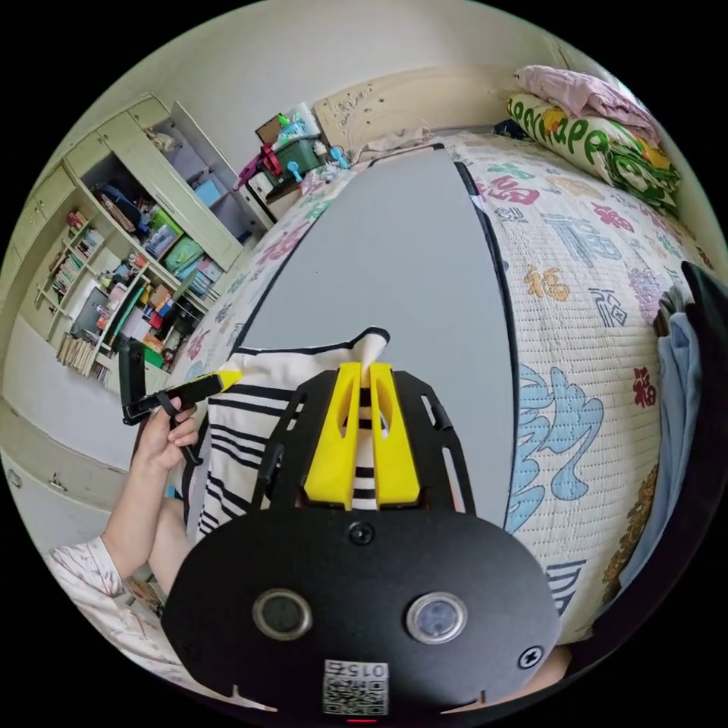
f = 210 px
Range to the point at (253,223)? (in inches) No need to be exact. 122
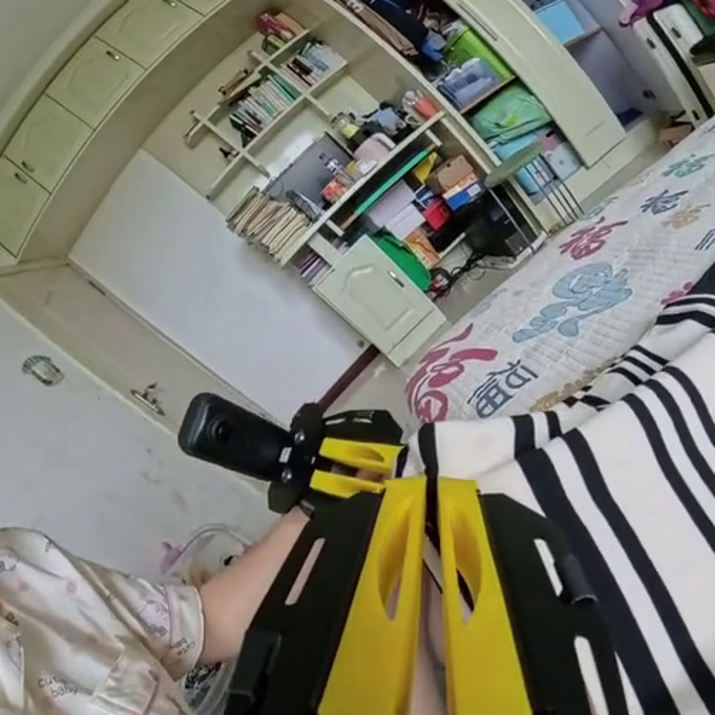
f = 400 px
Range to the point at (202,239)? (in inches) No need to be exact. 155
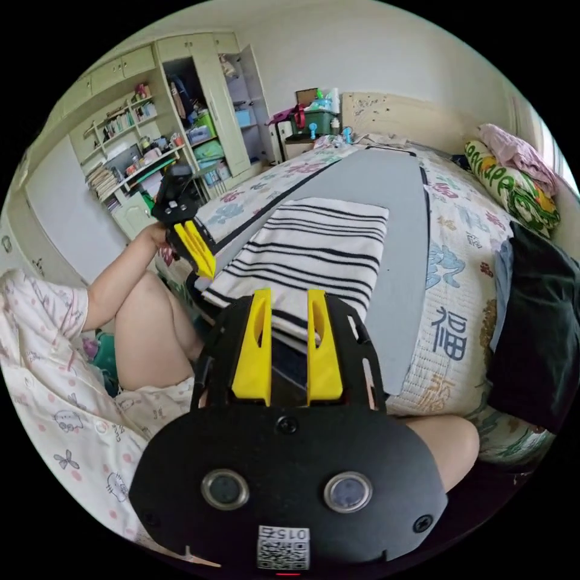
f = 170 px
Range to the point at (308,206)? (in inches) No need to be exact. 23
